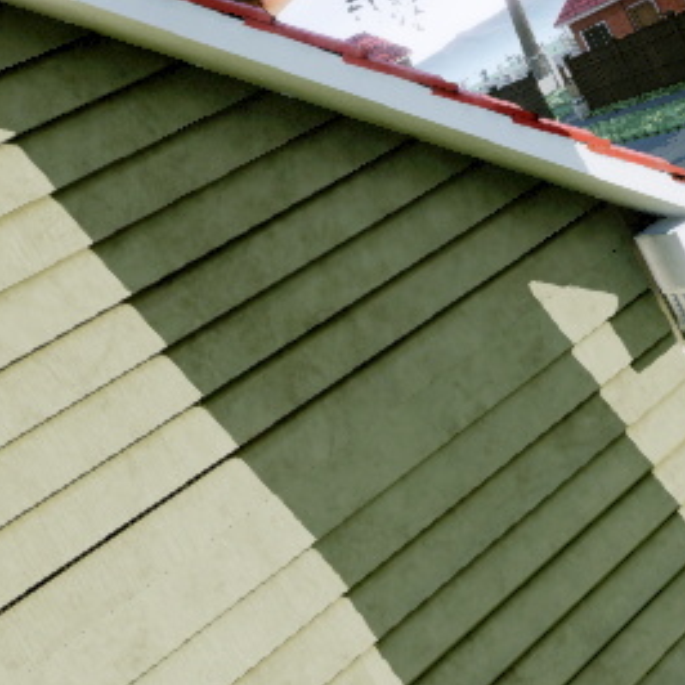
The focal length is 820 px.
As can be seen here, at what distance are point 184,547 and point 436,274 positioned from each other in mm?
1548

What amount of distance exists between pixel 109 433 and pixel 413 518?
1.35m

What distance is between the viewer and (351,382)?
12.0 ft

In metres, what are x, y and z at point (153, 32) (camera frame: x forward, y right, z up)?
(3.01, -0.73, 1.20)

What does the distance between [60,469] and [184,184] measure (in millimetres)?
1178

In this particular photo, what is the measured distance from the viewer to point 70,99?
3139 mm

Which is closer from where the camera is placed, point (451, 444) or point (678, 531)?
point (451, 444)

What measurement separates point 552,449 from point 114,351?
2067mm

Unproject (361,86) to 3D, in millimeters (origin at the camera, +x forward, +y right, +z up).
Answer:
(3269, 79, 1064)

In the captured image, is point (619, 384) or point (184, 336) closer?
point (184, 336)

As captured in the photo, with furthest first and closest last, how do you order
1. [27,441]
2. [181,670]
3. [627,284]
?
1. [627,284]
2. [181,670]
3. [27,441]

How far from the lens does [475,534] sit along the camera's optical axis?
3.90m

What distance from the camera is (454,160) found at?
378 cm

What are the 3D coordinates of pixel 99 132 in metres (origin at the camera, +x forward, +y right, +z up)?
(3.19, -0.97, 0.84)

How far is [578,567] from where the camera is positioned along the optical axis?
412cm

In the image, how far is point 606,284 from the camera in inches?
162

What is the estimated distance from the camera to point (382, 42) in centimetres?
5847

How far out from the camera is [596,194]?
4022 millimetres

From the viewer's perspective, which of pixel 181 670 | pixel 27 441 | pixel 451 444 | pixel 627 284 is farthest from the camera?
pixel 627 284

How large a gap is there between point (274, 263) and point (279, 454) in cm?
78

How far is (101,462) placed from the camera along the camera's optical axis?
3311mm

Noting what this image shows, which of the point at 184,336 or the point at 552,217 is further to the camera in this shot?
the point at 552,217

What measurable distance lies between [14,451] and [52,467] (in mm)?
151
